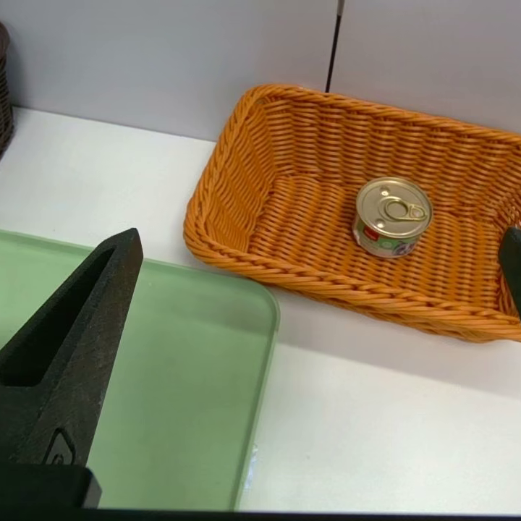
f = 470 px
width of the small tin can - 2.4 inches
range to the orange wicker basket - 17.7 inches
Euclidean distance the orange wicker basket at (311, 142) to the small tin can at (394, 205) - 4.0 inches
